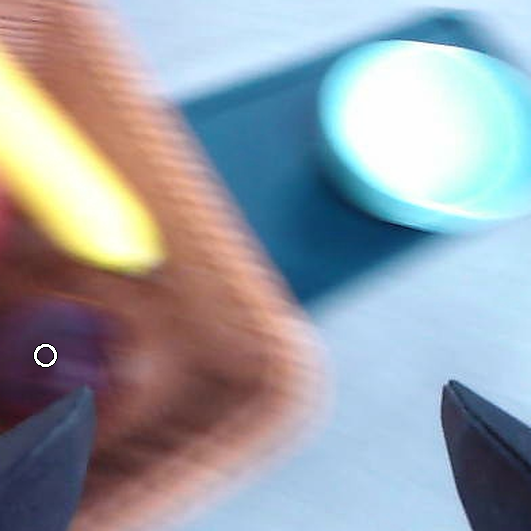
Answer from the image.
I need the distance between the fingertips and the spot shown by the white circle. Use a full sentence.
From the fingertips, the distance to the spot shown by the white circle comes to 14.4 cm.
